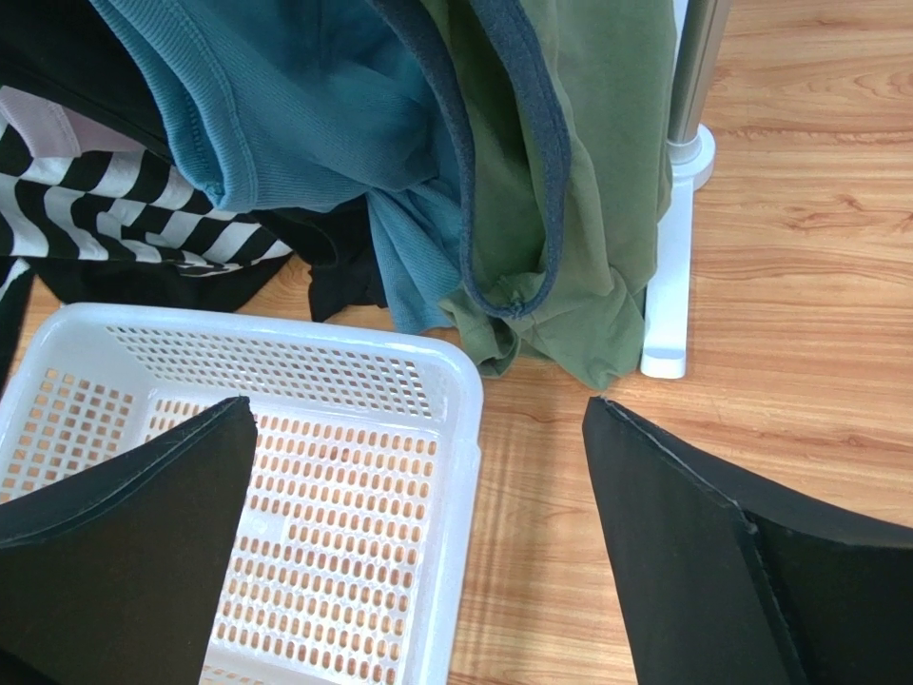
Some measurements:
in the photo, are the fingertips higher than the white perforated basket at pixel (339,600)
Yes.

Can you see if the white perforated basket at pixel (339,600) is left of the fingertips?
Yes.

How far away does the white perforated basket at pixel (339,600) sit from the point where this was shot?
Roughly 43.9 centimetres.

